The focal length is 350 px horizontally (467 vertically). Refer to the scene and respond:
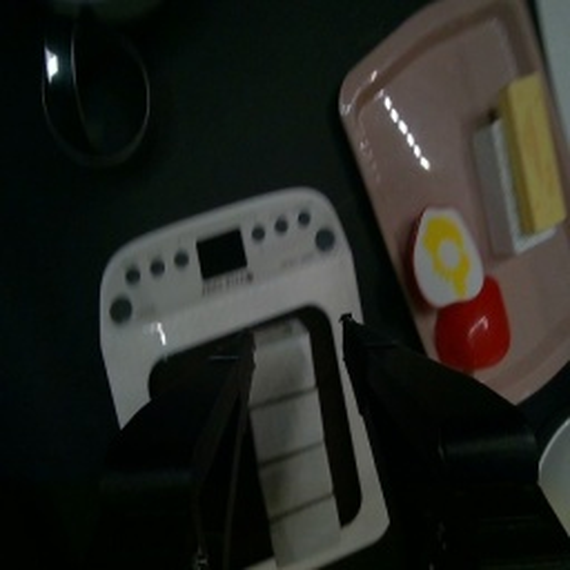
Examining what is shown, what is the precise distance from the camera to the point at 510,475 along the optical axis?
7.2 centimetres

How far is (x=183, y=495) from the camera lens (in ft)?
0.229

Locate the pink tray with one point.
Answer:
(410,114)

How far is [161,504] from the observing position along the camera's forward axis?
0.228ft

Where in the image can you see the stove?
[225,266]
